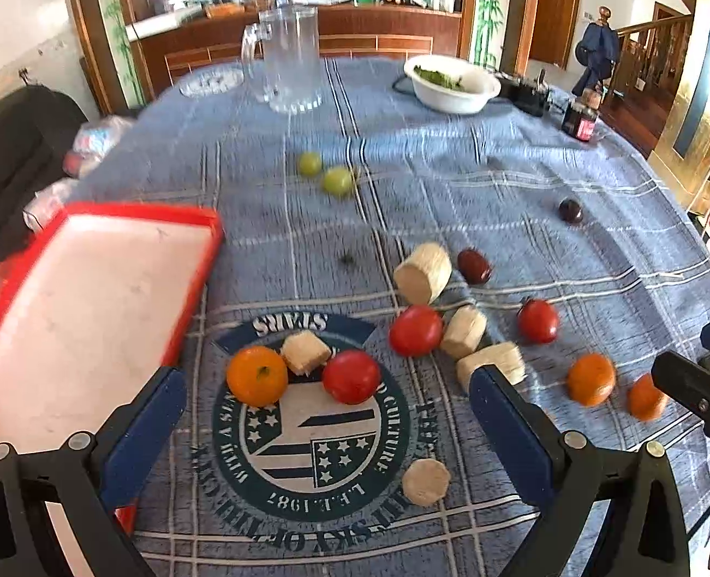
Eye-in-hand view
Measured from the camera, the closer of the surface at (397, 304) and the surface at (83, 83) is the surface at (397, 304).
The distance from the camera to the surface at (482, 259) is 0.249 m.
The surface at (440, 192) has a depth from the camera of 0.310 m.
Out of the surface at (109, 117) and the surface at (370, 130), closest to the camera is the surface at (370, 130).
Looking through the camera, the surface at (372, 105) is about 0.445 m away.
In the real scene, the surface at (397, 304) and the surface at (109, 117) are separated by 1.085 m, point to point.
